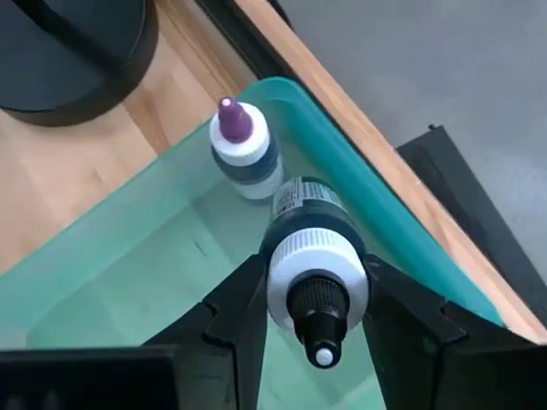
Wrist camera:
Could you estimate how far pixel (x=219, y=65) is from the camera? Answer: 0.290m
which one is more distant pixel (x=38, y=29) or the purple-tipped bottle @ (x=242, y=140) Answer: Pixel (x=38, y=29)
Distance between the purple-tipped bottle @ (x=242, y=140) and pixel (x=455, y=179) please Answer: 0.526m
Give me the depth of the white ribbed cap @ (x=317, y=248). Answer: 0.090m
Which one is more distant from the lens: pixel (x=540, y=134) or pixel (x=106, y=326)? Answer: Pixel (x=540, y=134)
Need depth of pixel (x=197, y=199) from the camera. Answer: 0.270m
Looking at this photo, what's the depth of pixel (x=527, y=82)? Answer: 1.156m
